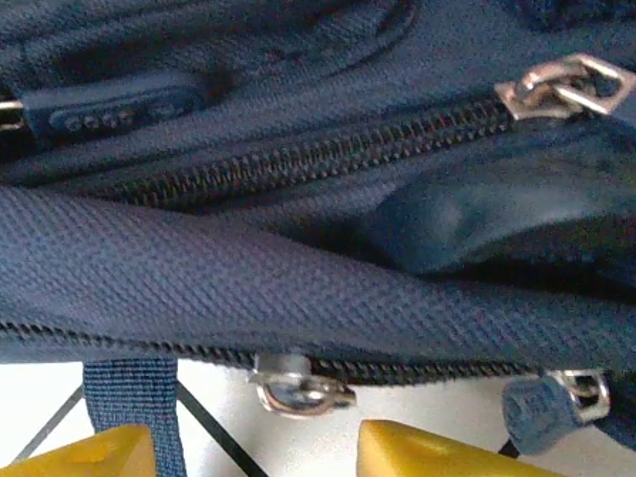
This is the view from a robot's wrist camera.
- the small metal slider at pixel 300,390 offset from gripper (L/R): right by 0.6 centimetres
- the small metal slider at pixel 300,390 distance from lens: 7.7 centimetres
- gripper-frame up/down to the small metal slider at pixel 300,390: up by 2.0 centimetres
